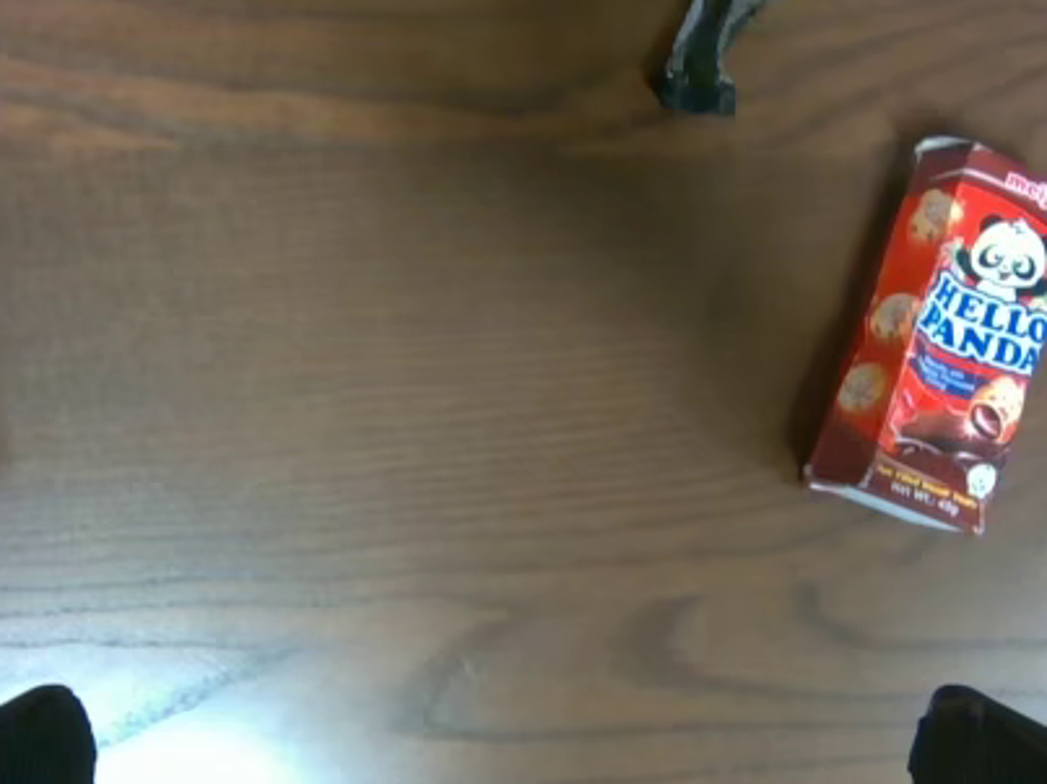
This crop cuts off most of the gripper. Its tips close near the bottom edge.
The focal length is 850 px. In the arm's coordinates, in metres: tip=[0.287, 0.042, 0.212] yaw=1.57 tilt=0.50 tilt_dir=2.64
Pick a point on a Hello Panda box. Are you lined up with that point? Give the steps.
Hello Panda box: at (978, 260)
Going straight down, the gripper lands at: (346, 544)
Error right in the image: about 0.235 m
Error up in the image: about 0.110 m
Image right, in the arm's axes = (cos(yaw), sin(yaw)) = (cos(1.57), sin(1.57)) = (0.001, 1.000)
Image up, in the arm's axes = (-sin(yaw), cos(yaw)) = (-1.000, 0.001)
Move = error right * image right + error up * image up = 0.235 * (0.001, 1.000) + 0.110 * (-1.000, 0.001) = (-0.110, 0.235) m
Goal = tip + move = (0.287, 0.042) + (-0.110, 0.235) = (0.177, 0.277) m
Length of the move = sqrt((-0.110)^2 + 0.235^2) = 0.259 m
Lined up (within 0.02 m)? 0.259 >= 0.02, so no
